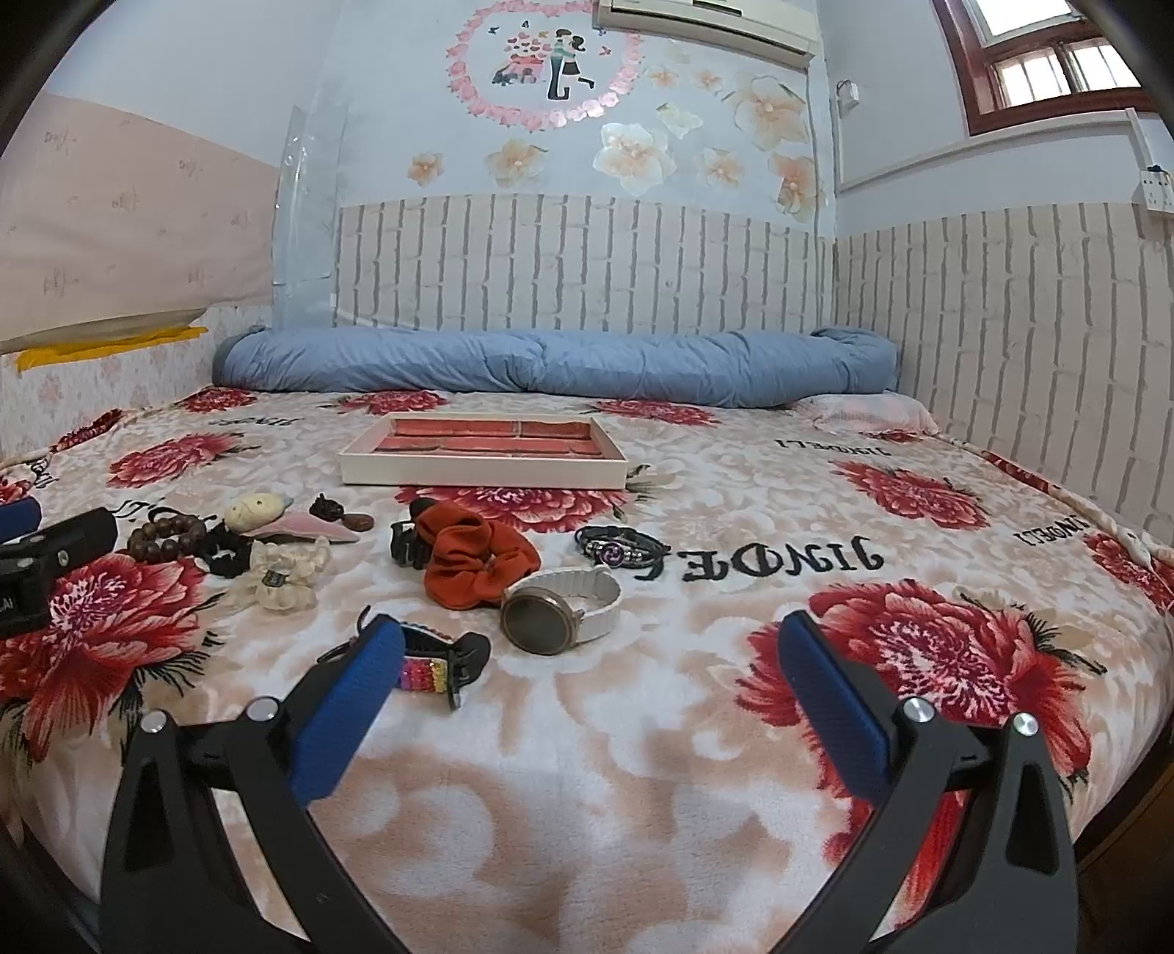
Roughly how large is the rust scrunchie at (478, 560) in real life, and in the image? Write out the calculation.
True span ≈ 6.2 cm
Edge pixels: (474, 511), (486, 607)
Span in the image = sqrt((486 - 474)^2 + (607 - 511)^2) = 97 px
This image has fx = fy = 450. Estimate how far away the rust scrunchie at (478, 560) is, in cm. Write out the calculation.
Depth = focal length * true span / span in the image = 450 * 6.2 / 97 = 28.8 cm
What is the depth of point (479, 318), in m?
1.433
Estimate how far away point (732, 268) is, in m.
1.415
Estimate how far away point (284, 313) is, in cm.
132.1
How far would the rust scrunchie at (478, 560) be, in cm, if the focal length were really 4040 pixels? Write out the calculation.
Depth = focal length * true span / span in the image = 4040 * 6.2 / 97 = 258.2 cm
